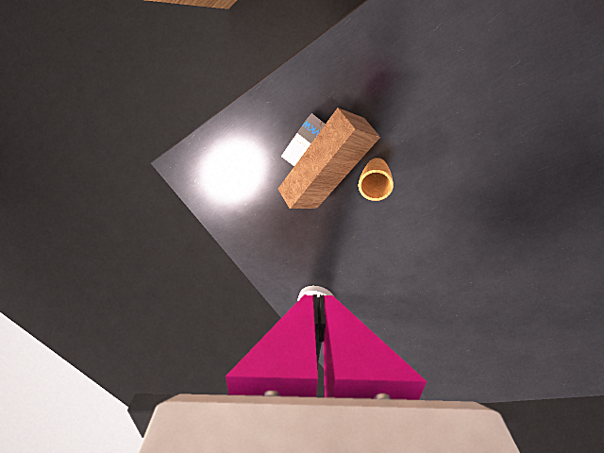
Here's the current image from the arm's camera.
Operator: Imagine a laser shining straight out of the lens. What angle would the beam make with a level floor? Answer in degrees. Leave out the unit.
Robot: 54
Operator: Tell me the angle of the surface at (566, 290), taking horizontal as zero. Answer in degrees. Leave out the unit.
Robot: 0
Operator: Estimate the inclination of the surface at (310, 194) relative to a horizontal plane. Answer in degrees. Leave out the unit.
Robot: 51
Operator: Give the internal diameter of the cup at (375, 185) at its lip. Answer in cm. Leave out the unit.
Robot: 4.4
